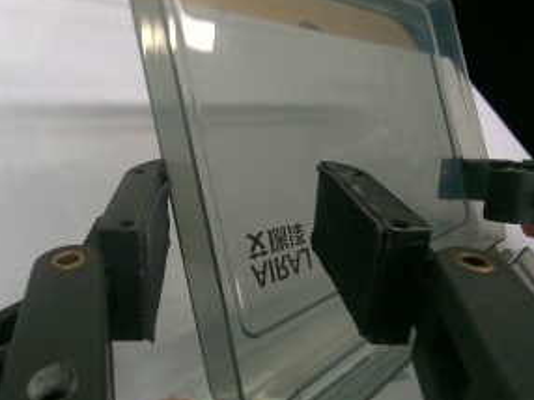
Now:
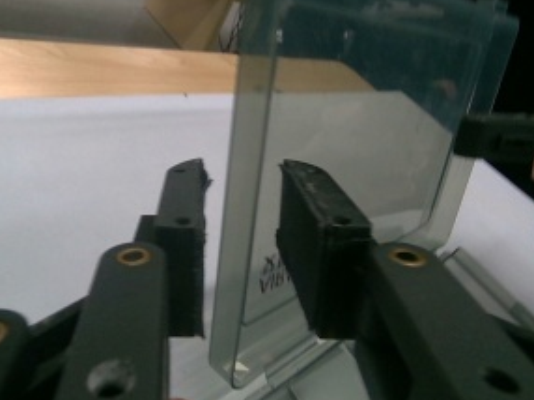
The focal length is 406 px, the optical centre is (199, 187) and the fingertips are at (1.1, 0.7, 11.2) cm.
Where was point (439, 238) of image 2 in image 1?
[493, 234]
